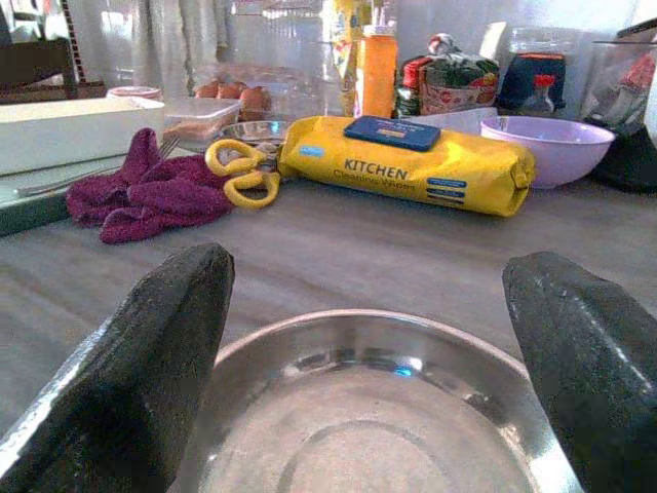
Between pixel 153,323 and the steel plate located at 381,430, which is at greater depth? the steel plate located at 381,430
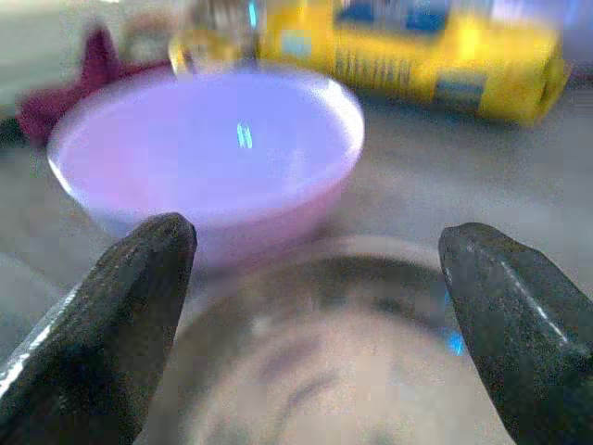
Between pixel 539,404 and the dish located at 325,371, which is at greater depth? the dish located at 325,371
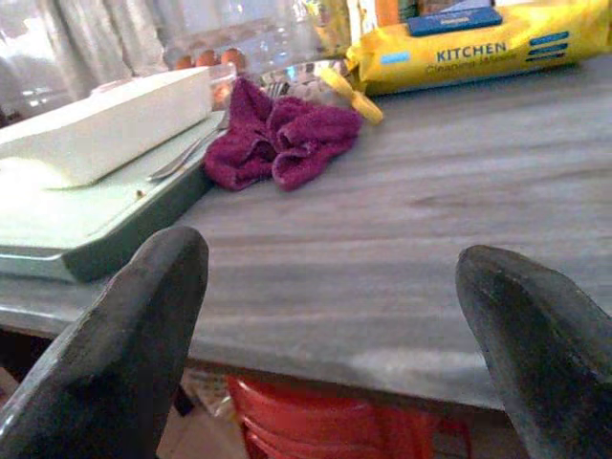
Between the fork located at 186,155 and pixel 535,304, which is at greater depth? the fork located at 186,155
